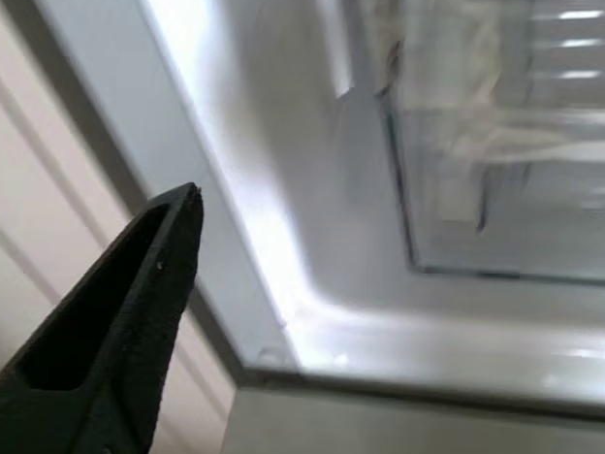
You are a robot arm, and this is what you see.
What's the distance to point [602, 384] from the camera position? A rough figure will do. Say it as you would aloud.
two hundred forty-six millimetres

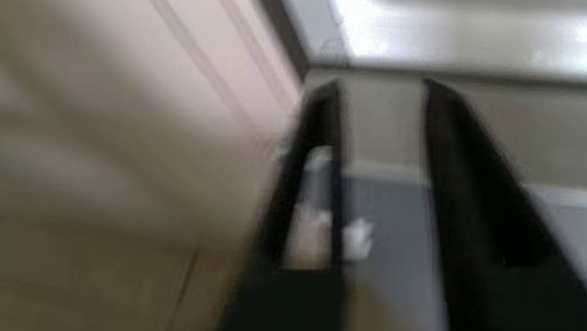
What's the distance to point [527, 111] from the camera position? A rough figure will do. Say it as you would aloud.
three hundred ten millimetres

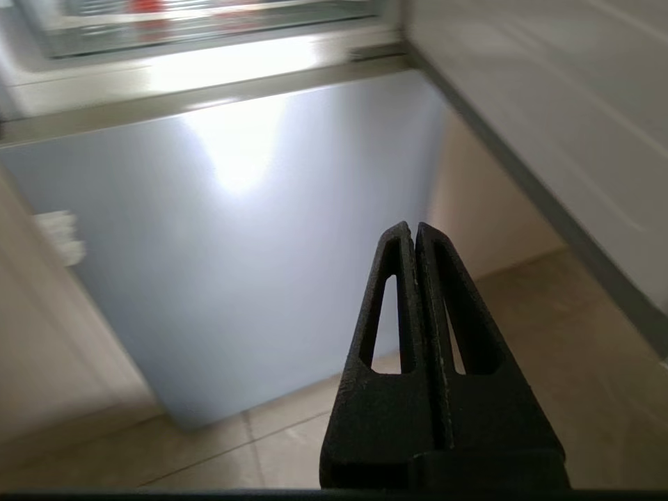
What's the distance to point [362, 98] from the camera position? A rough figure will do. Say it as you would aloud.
six hundred sixty-seven millimetres

